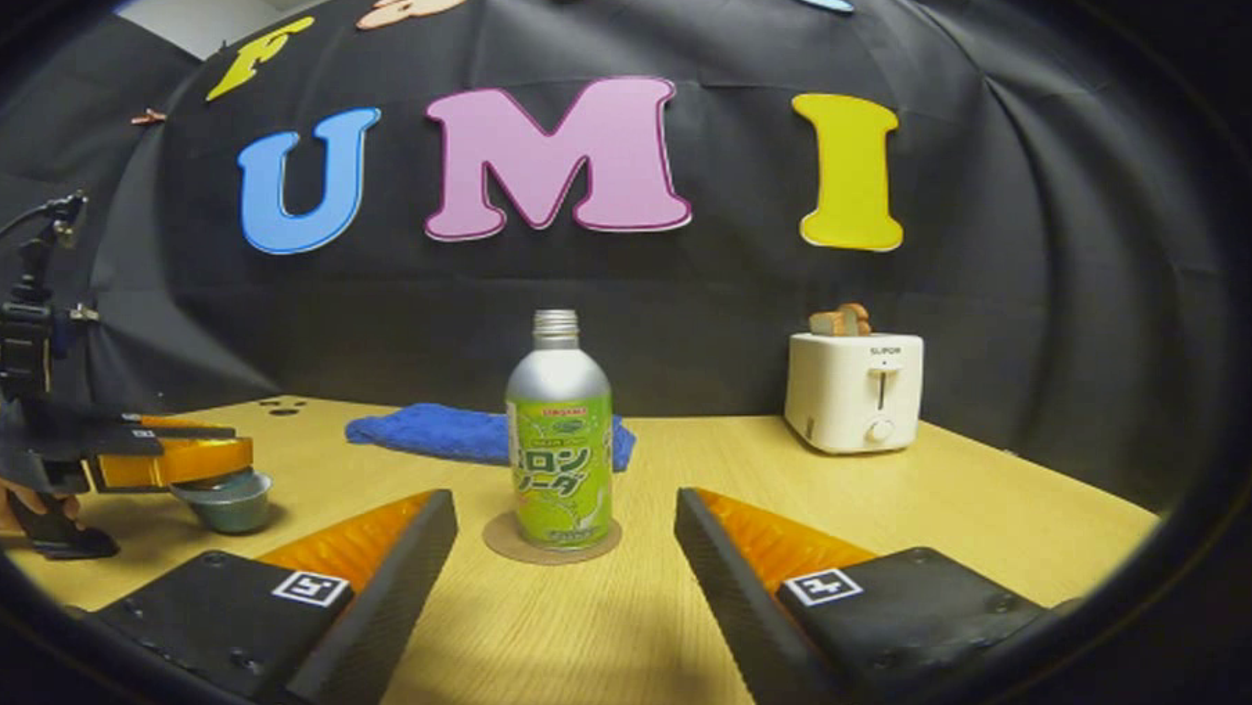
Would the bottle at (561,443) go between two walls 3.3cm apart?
nope
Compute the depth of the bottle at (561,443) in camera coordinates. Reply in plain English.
It's roughly 25.6cm from the lens.
